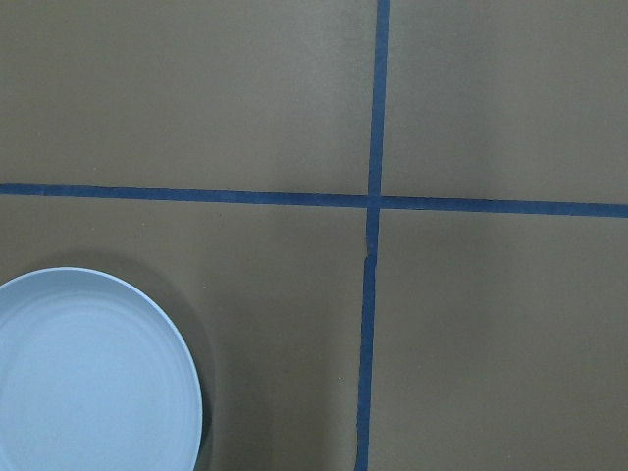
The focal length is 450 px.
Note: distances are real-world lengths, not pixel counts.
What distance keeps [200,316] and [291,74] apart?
0.719ft

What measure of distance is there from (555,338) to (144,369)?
0.329 meters

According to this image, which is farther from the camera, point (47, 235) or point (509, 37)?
point (47, 235)

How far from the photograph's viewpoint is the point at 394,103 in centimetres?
37.5

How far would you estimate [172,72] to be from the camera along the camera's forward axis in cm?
39.9

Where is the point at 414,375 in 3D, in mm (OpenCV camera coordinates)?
(78, 111, 358)

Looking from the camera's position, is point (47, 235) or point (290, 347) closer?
point (290, 347)

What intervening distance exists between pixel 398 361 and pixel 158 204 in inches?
9.44

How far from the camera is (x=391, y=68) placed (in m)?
0.378

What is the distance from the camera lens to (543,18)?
1.207ft

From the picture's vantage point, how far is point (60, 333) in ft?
1.266

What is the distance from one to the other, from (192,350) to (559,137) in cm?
34.4

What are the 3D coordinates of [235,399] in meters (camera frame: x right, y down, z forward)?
(-0.065, 0.136, 0.372)

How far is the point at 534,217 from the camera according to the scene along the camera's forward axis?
0.357m

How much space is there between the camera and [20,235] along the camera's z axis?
0.403 m

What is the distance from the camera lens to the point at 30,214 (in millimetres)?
403

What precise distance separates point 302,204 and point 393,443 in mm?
203

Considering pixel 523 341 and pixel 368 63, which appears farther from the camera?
pixel 368 63

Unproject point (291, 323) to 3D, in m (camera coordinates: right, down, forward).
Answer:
(-0.019, 0.073, 0.371)

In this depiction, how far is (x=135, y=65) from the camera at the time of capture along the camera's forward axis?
40.3 cm

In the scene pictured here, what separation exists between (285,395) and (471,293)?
0.558 feet
